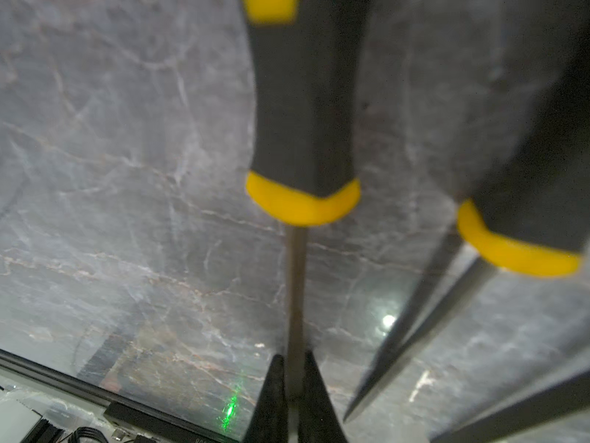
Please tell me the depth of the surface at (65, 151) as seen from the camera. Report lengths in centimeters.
7 cm
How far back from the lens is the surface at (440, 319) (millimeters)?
64 mm
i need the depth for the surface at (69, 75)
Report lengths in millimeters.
53 mm
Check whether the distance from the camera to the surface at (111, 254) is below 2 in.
nope
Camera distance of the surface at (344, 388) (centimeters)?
10 cm
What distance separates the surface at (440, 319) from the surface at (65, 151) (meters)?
0.11 m
